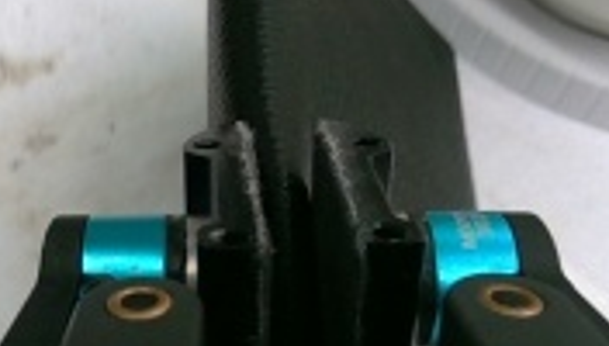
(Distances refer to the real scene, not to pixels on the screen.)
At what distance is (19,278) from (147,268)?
9.9 cm

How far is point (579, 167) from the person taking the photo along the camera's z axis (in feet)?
0.79

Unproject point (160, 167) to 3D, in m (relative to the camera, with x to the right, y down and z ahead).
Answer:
(-0.040, -0.001, 0.206)

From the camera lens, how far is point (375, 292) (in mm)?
87

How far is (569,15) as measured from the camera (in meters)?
0.26

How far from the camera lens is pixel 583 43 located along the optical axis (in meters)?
0.26

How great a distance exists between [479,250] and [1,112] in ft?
0.53

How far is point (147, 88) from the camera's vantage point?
226 mm

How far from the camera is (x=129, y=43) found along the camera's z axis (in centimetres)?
23.7

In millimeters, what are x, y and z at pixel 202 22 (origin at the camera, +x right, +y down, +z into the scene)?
(-34, -50, 251)

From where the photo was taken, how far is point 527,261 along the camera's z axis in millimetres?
91

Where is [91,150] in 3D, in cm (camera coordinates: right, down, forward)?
(-6.0, -0.6, 20.5)

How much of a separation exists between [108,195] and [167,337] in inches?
5.23

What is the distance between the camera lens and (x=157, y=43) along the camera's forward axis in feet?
0.79

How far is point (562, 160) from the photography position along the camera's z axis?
24.0cm
